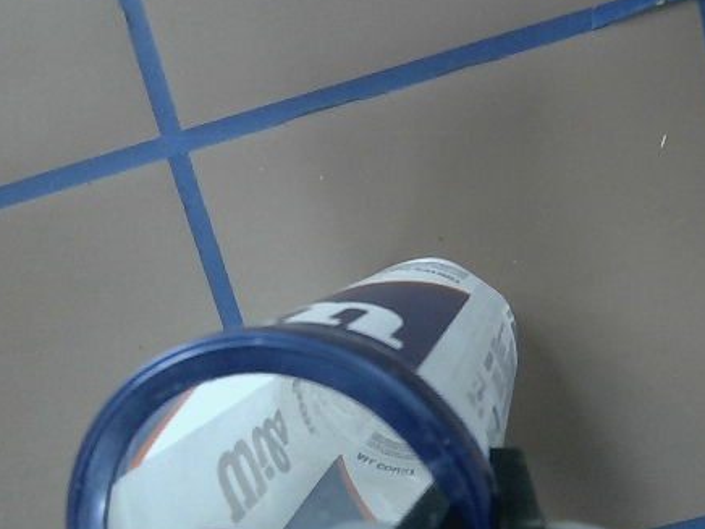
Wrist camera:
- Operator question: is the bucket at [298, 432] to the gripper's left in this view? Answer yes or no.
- Yes
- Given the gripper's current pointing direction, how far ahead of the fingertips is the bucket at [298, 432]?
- 0.036 metres
